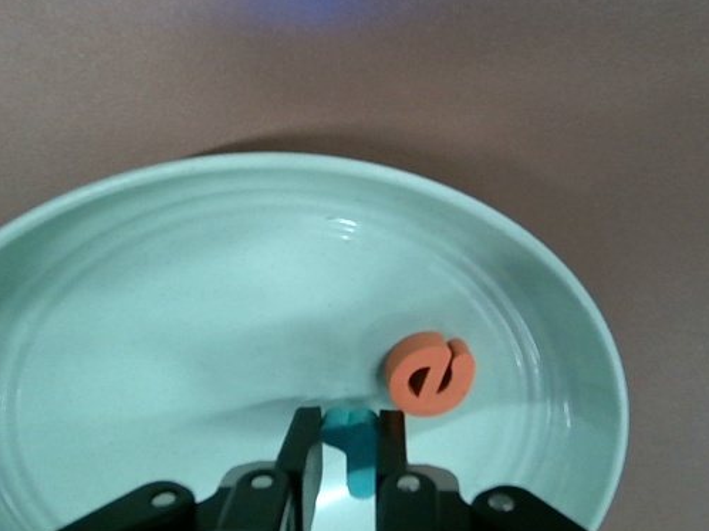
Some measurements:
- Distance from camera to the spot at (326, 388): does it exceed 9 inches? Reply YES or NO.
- NO
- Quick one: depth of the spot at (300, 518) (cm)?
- 13.1 centimetres
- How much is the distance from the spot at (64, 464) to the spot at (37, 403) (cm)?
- 2.4 centimetres
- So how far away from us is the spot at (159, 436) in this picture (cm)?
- 17.1 centimetres
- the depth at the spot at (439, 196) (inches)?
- 4.7 inches
